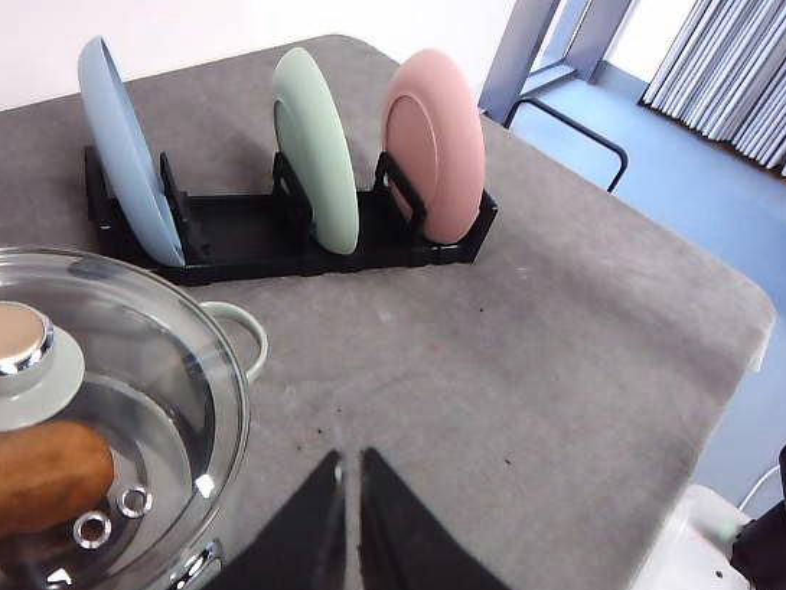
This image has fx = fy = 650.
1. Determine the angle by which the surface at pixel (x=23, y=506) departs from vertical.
~15°.
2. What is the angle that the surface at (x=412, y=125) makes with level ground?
~79°.
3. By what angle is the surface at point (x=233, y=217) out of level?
~4°.
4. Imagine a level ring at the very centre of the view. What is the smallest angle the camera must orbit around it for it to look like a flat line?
~40°.
